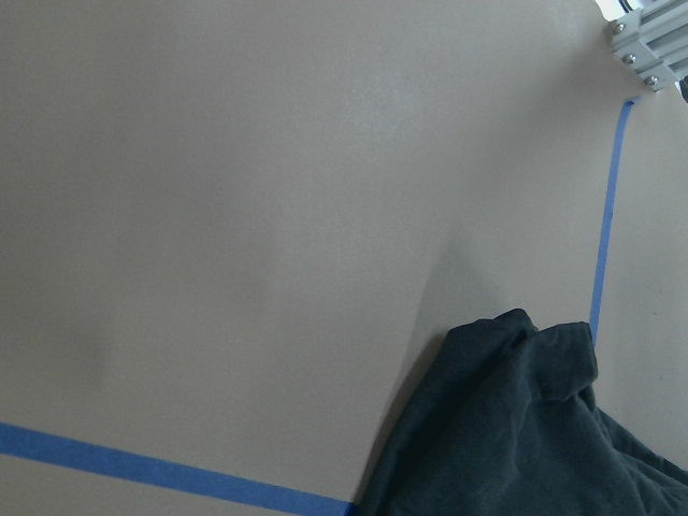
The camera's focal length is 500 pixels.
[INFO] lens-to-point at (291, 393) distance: 235 mm
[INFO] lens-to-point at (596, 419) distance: 318 mm
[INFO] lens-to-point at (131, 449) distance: 199 mm
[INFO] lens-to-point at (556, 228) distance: 347 mm
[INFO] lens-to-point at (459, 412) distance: 266 mm
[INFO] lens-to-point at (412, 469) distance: 251 mm
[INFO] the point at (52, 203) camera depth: 197 mm
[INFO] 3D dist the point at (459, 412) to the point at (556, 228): 156 mm
